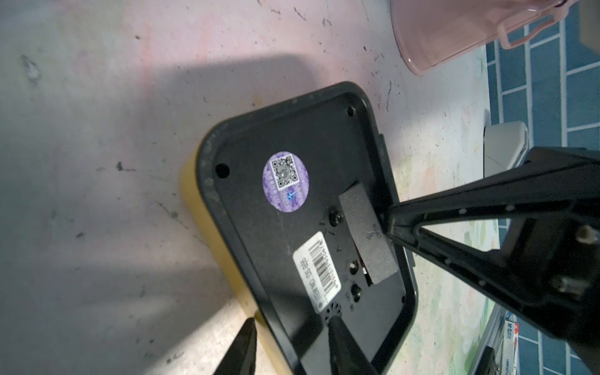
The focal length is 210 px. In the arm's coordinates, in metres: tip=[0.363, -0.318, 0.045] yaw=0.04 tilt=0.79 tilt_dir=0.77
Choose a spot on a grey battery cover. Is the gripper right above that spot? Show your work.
Grey battery cover: pixel (366, 237)
Spot straight below the gripper: (264, 296)
Gap right in the image ≈ 0.050 m
Gap up in the image ≈ 0.030 m
Image right, in the arm's axes = (cos(yaw), sin(yaw)) = (cos(0.04), sin(0.04)) = (0.999, 0.040)
Image up, in the arm's axes = (-sin(yaw), cos(yaw)) = (-0.040, 0.999)
Move = gap right * image right + gap up * image up = 0.050 * (0.999, 0.040) + 0.030 * (-0.040, 0.999) = (0.049, 0.032) m
Target = tip + move = (0.363, -0.318) + (0.049, 0.032) = (0.412, -0.286) m
Length of the move = sqrt(0.049^2 + 0.032^2) = 0.059 m
Lined up (within 0.02 m)? 0.059 >= 0.02, so no
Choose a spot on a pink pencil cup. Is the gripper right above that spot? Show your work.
Pink pencil cup: pixel (455, 32)
Spot straight below the gripper: (264, 296)
Gap right in the image ≈ 0.155 m
Gap up in the image ≈ 0.184 m
Image right, in the arm's axes = (cos(yaw), sin(yaw)) = (cos(0.04), sin(0.04)) = (0.999, 0.040)
Image up, in the arm's axes = (-sin(yaw), cos(yaw)) = (-0.040, 0.999)
Move = gap right * image right + gap up * image up = 0.155 * (0.999, 0.040) + 0.184 * (-0.040, 0.999) = (0.147, 0.190) m
Target = tip + move = (0.363, -0.318) + (0.147, 0.190) = (0.510, -0.128) m
Length of the move = sqrt(0.147^2 + 0.190^2) = 0.240 m
Lined up (within 0.02 m)? 0.240 >= 0.02, so no
